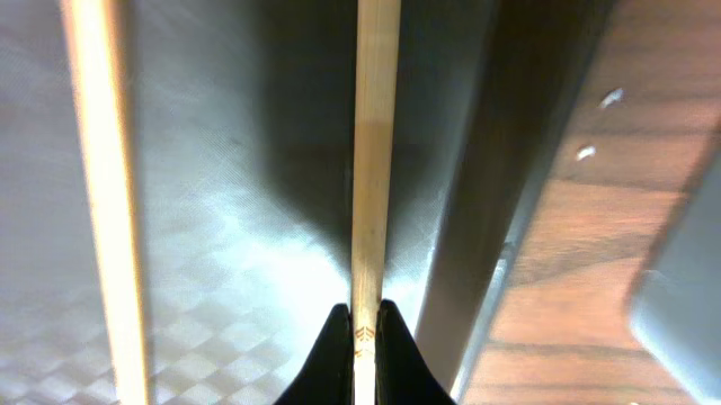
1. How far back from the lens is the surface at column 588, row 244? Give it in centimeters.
Approximately 10.2 centimeters.
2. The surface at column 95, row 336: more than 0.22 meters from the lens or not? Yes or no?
no
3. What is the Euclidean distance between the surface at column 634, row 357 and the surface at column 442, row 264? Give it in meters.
Around 0.081 meters.
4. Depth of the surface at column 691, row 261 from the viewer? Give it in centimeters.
About 9.8 centimeters from the camera.
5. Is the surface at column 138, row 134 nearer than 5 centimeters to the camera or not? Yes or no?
no
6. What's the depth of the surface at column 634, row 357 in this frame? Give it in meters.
The camera is 0.124 meters from the surface at column 634, row 357.
